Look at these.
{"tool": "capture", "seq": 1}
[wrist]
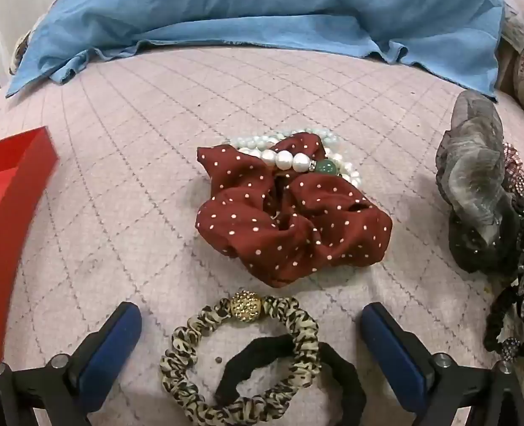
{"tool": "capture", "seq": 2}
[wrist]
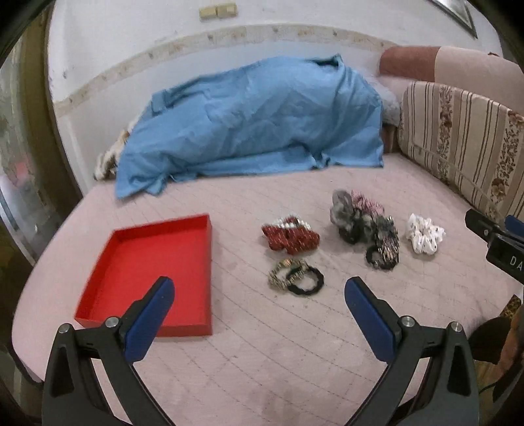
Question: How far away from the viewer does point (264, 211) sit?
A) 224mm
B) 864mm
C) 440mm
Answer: C

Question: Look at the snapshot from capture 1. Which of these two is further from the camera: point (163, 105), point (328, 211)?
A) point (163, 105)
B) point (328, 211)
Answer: A

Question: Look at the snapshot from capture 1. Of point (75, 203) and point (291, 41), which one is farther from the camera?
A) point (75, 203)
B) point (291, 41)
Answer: B

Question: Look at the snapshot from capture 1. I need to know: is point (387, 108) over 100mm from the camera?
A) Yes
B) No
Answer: A

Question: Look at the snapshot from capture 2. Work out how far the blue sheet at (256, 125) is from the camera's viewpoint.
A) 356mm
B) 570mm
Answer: B

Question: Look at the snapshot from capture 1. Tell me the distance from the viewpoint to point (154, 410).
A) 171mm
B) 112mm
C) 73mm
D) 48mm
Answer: C

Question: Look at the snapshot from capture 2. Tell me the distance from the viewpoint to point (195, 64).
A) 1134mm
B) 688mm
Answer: B

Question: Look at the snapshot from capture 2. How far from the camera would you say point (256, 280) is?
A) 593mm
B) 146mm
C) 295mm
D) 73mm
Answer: C

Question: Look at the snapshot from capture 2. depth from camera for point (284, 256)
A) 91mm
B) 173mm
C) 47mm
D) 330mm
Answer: D

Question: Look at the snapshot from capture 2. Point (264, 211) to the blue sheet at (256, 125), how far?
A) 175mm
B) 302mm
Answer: B

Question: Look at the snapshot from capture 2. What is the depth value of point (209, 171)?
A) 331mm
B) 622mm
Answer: B

